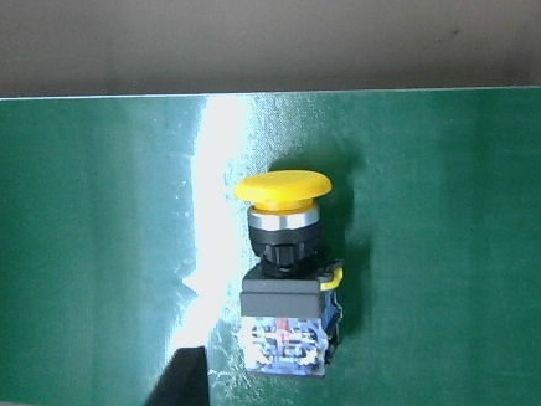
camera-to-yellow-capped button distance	0.23 metres
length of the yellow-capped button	0.04 metres
